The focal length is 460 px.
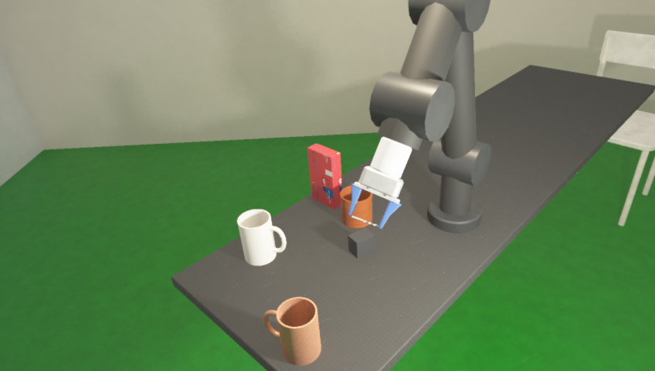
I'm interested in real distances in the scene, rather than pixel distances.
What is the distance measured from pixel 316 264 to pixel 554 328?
126.5cm

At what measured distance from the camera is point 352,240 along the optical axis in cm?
108.7

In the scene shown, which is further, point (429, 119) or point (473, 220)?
point (473, 220)

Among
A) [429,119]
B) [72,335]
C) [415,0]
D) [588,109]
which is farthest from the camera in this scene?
[72,335]

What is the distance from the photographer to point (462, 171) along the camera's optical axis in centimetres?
106.5

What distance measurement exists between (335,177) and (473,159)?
36.5 centimetres

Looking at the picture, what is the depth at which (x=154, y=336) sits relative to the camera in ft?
6.359

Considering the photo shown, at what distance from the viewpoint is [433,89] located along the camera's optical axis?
2.487ft

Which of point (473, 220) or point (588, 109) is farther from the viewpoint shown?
point (588, 109)

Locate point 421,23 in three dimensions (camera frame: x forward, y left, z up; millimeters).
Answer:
(823, -168, 290)

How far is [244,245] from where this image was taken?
1.081m

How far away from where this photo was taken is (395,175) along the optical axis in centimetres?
81.9

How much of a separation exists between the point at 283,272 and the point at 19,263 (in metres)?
2.043

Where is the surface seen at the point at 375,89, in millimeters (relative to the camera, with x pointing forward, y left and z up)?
(814, -86, 171)

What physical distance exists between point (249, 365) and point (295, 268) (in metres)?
0.894

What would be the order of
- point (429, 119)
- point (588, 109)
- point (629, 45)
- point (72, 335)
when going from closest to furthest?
point (429, 119)
point (588, 109)
point (72, 335)
point (629, 45)

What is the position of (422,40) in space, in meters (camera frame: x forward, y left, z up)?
(0.806, -0.168, 0.254)

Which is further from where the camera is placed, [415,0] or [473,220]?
[473,220]

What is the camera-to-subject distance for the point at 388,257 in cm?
109.3

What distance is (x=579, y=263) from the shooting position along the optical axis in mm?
2147

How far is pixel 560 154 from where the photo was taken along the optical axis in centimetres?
146.3

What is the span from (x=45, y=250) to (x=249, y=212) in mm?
1961

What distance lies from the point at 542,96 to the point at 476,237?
102.8cm
